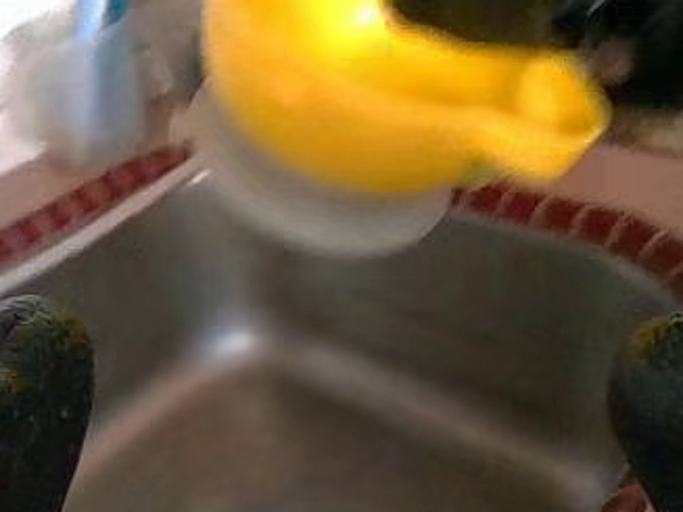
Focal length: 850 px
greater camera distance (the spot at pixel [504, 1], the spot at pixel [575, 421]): the spot at pixel [575, 421]
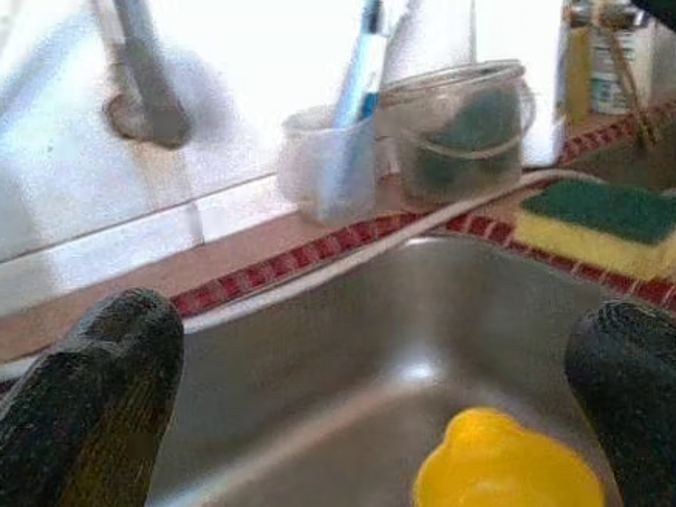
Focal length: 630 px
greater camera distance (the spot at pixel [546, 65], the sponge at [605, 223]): the spot at pixel [546, 65]
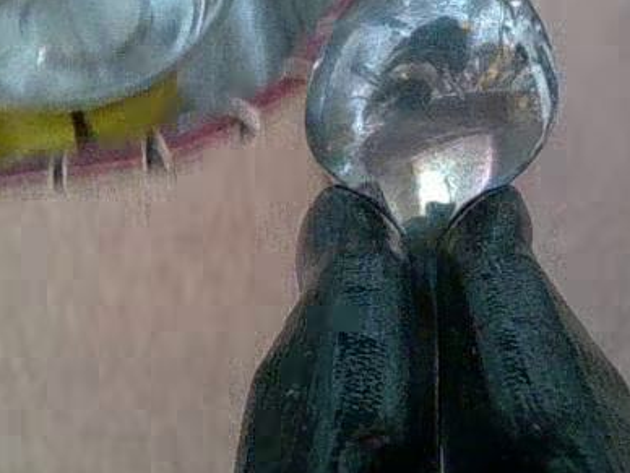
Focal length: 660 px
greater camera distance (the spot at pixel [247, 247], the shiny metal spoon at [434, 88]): the spot at pixel [247, 247]
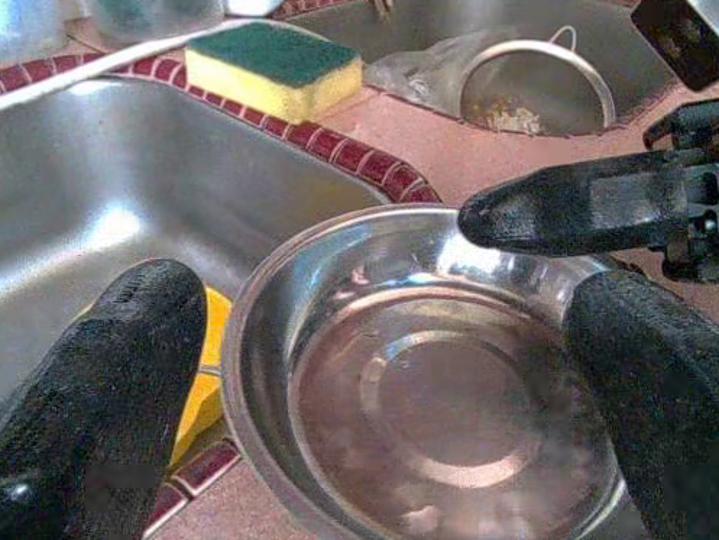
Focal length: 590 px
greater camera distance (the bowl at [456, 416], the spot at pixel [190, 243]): the spot at pixel [190, 243]
